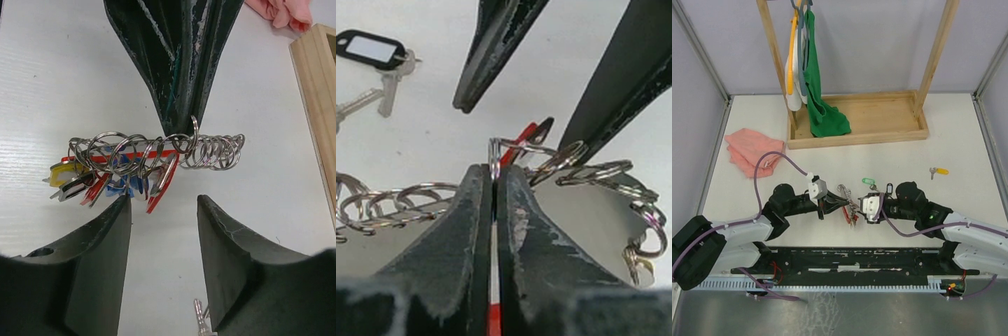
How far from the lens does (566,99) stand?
0.339 meters

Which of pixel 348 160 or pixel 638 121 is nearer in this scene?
pixel 348 160

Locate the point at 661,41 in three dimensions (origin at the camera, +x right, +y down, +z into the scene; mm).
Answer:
(48, -38, 166)

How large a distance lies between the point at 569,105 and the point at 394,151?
0.351 feet

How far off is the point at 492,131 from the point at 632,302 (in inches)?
11.40

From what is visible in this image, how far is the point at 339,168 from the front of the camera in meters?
0.301

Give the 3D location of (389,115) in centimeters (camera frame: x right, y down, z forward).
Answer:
(-6.6, -3.0, 32.2)

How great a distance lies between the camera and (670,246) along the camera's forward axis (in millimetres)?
292

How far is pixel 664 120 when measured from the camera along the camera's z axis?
0.336m

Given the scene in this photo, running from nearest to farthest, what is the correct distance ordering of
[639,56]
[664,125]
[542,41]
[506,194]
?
[506,194] < [639,56] < [664,125] < [542,41]

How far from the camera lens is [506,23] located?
156 millimetres

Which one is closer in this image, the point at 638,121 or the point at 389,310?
the point at 389,310

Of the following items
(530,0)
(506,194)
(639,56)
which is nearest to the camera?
(506,194)

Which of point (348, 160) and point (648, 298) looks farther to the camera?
point (348, 160)

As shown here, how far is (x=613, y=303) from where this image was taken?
0.111 feet

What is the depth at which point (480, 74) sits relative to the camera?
6.48 inches

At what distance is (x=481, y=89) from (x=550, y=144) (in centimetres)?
15.5

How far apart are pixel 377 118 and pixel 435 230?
23.1cm

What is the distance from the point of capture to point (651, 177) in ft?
1.028

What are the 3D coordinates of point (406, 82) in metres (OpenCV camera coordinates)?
(-0.059, -0.052, 0.336)

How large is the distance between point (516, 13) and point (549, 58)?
207 millimetres

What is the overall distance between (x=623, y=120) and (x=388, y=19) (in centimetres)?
23.8

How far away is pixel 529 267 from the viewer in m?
0.085
